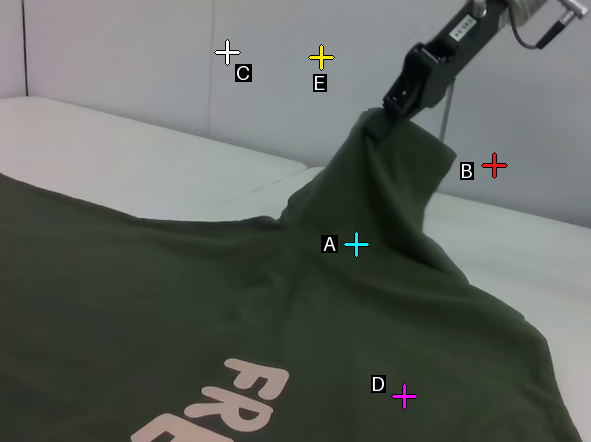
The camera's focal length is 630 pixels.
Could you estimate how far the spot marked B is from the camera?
The distance between the camera and the spot marked B comes out to 80.5 cm.
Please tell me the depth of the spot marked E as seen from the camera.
The distance between the lens and the spot marked E is 86.4 cm.
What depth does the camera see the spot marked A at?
Measured from the camera, the spot marked A is 60.3 cm away.
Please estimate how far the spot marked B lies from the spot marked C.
The direct distance between the spot marked B and the spot marked C works out to 40.9 cm.
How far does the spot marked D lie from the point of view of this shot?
The spot marked D is at a depth of 40.5 cm.
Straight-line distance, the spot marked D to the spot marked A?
The spot marked D and the spot marked A are 21.8 cm apart.
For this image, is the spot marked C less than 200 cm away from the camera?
Yes
